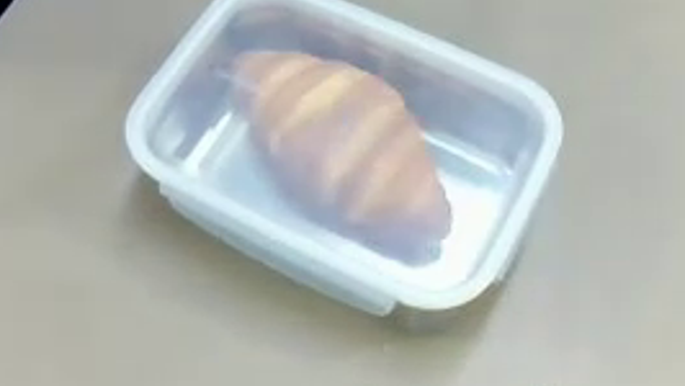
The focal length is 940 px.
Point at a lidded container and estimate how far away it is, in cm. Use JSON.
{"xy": [261, 238], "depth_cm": 43.7}
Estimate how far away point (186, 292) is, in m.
0.46
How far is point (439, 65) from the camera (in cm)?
46.2
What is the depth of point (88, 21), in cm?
55.7
